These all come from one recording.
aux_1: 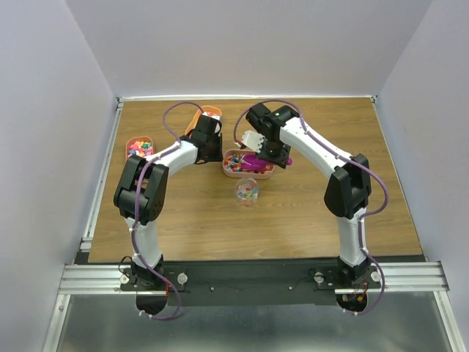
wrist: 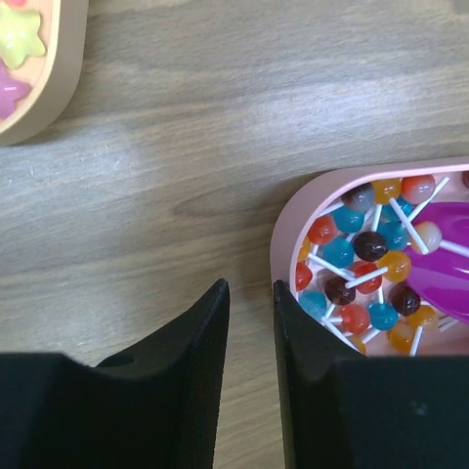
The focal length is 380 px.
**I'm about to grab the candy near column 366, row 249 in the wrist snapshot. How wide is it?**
1.4 cm

